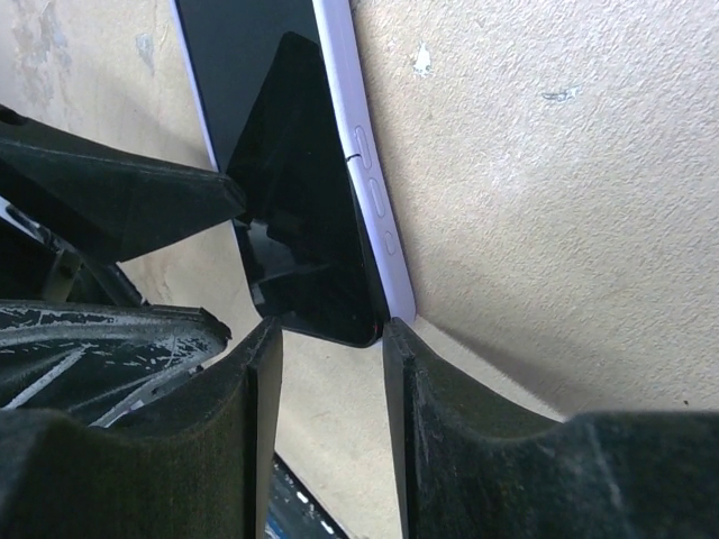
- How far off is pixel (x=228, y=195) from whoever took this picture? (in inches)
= 6.7
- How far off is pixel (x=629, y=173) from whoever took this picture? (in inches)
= 4.0
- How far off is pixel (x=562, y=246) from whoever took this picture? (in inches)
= 4.6
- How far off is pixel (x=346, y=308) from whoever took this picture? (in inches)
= 6.2
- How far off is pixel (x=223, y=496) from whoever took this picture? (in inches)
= 2.7
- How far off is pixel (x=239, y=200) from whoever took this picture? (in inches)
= 6.8
